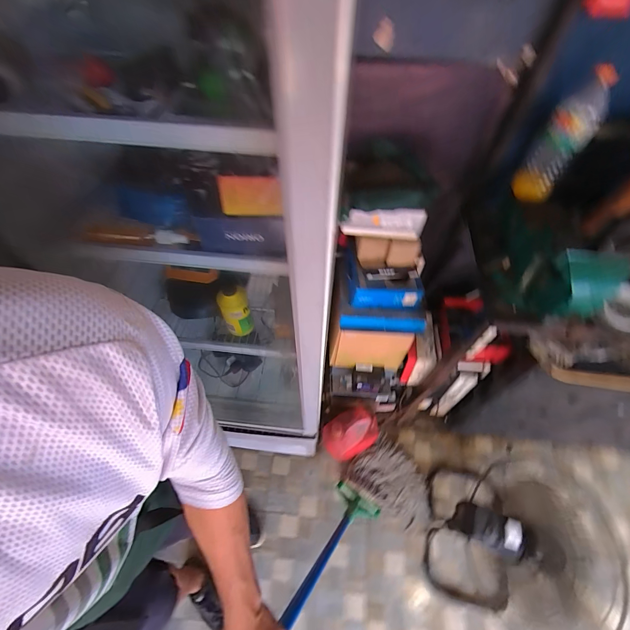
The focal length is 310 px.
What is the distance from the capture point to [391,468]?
1.289 m

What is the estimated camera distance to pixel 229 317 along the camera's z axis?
76.1 centimetres

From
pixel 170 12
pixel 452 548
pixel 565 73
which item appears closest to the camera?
pixel 170 12

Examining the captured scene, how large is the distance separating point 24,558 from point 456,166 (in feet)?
3.473

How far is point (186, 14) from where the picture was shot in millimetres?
473

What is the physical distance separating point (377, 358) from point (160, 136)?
94.9 centimetres

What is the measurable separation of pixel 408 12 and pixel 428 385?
101.5 cm

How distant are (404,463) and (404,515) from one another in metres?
0.184

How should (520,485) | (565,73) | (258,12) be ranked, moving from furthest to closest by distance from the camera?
(520,485)
(565,73)
(258,12)

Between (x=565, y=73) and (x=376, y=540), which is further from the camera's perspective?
(x=376, y=540)

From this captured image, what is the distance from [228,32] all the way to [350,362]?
963 millimetres

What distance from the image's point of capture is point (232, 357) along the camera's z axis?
1161 millimetres

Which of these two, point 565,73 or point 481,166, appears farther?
point 481,166

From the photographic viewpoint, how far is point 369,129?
2.788 feet

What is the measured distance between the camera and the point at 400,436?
139.4 cm

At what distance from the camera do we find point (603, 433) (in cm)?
124.3

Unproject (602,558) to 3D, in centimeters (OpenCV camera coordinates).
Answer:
(101.3, 85.7, 110.5)

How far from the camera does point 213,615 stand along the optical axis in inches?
39.58

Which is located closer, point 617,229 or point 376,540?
point 617,229

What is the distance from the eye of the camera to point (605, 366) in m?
0.742

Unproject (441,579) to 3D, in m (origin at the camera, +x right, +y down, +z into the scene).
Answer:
(0.454, 0.949, 1.126)

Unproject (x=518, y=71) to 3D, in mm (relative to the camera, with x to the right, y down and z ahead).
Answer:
(441, -527, 678)

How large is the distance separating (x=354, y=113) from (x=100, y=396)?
2.827ft
